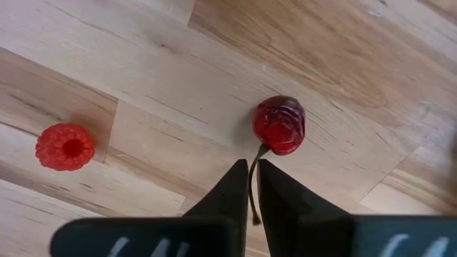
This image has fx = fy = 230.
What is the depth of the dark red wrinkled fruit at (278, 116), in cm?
10.1
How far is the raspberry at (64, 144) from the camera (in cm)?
10.8
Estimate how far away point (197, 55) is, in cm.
9.7
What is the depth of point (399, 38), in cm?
8.9
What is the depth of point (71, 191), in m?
0.143
